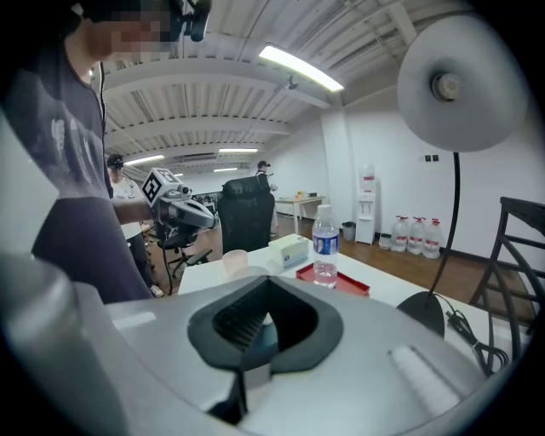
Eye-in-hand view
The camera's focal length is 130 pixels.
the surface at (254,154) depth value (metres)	5.1
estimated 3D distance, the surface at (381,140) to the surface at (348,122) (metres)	0.8
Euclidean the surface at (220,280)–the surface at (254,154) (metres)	5.5
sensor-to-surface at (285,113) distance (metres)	2.8
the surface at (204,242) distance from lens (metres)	2.8
